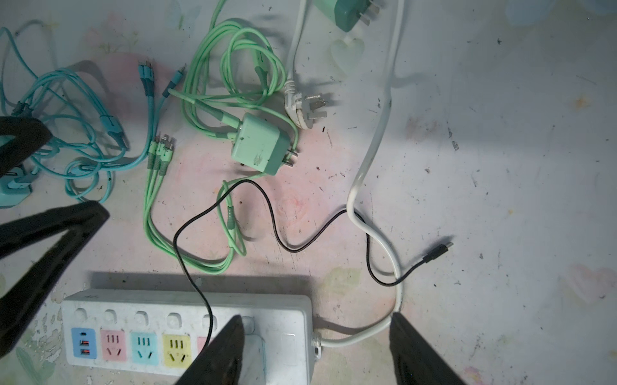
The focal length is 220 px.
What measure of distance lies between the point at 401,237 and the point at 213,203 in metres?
0.210

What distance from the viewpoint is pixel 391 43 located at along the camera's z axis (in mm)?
212

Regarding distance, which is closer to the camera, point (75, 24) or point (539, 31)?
point (539, 31)

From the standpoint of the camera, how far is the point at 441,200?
21.0 centimetres

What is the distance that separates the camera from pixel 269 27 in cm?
23.2

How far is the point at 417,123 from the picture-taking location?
0.211 metres

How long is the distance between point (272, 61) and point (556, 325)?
35.1 centimetres

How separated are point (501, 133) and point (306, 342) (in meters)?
0.258

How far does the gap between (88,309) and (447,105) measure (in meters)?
0.441

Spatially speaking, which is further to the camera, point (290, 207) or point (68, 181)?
point (68, 181)

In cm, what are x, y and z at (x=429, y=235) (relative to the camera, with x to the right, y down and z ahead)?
(11.4, 3.1, 21.4)

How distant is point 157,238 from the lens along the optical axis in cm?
26.6

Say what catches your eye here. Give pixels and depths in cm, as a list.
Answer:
- power strip (150,303): 23.9 cm

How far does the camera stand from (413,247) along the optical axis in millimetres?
217

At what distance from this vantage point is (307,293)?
0.238 meters

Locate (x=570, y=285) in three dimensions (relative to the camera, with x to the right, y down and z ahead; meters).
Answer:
(0.231, 0.070, 0.195)

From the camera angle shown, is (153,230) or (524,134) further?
(153,230)

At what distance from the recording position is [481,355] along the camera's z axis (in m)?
0.210
